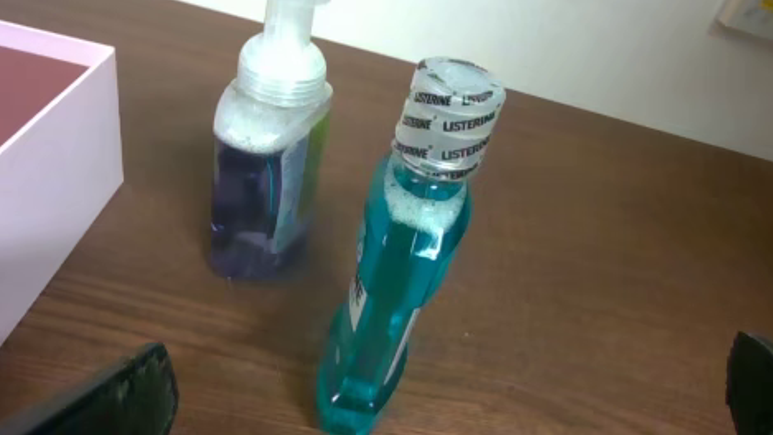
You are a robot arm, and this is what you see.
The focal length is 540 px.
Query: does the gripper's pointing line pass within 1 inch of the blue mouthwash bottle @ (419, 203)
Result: Yes.
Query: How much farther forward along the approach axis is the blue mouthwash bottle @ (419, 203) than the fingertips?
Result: 0.093 metres.
